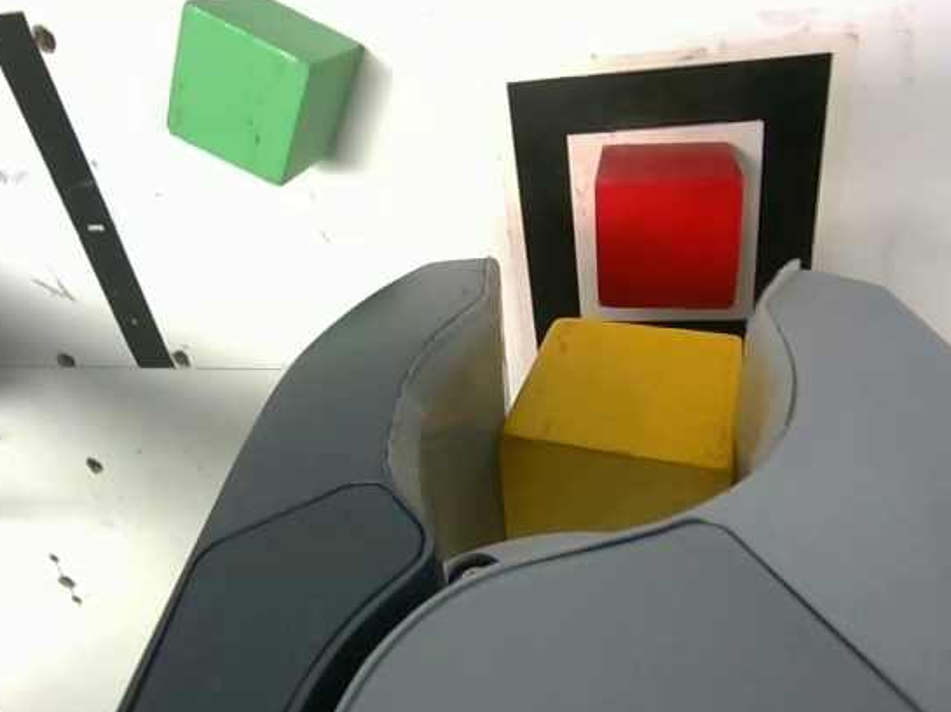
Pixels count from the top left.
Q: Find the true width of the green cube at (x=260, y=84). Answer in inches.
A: 2.2 inches.
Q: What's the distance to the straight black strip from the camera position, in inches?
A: 10.8 inches.
